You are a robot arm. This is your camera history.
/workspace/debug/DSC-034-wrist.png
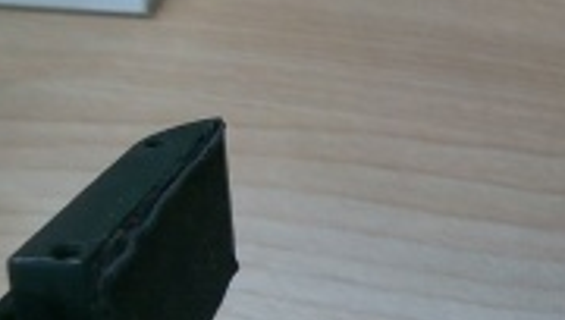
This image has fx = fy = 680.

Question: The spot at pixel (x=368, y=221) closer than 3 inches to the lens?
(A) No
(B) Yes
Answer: (A) No

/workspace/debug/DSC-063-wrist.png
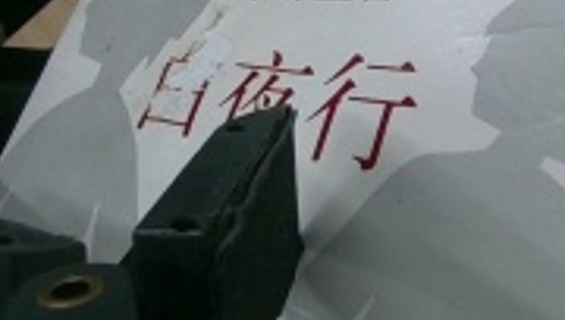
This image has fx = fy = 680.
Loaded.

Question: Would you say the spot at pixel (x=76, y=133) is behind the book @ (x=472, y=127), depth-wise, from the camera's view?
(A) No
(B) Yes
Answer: (B) Yes

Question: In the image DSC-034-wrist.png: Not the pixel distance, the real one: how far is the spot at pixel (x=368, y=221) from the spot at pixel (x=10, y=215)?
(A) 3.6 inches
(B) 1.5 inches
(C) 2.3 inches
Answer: (A) 3.6 inches

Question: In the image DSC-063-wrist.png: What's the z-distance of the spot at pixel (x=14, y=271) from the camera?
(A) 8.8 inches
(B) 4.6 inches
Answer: (B) 4.6 inches

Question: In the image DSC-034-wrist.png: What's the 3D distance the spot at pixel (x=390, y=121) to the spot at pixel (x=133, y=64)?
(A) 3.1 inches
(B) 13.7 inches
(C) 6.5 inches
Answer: (A) 3.1 inches

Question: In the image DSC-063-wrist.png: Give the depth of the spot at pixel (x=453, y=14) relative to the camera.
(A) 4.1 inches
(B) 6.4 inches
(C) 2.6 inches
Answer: (A) 4.1 inches

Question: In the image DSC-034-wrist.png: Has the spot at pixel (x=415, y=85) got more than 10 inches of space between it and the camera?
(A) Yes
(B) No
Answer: (B) No

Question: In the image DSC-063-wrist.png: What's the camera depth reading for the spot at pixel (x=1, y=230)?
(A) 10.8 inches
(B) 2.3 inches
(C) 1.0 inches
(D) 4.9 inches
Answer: (D) 4.9 inches

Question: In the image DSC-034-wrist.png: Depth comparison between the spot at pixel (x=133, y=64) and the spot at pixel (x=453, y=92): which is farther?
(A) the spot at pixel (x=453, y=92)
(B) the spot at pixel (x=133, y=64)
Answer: (B) the spot at pixel (x=133, y=64)

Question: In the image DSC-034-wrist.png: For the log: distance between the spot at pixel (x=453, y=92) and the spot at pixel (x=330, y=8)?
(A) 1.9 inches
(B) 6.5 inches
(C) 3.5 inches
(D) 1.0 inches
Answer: (A) 1.9 inches

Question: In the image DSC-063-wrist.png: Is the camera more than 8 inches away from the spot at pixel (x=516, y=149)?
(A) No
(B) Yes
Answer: (A) No

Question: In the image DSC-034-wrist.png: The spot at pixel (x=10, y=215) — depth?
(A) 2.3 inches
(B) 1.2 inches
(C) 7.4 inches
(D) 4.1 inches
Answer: (C) 7.4 inches

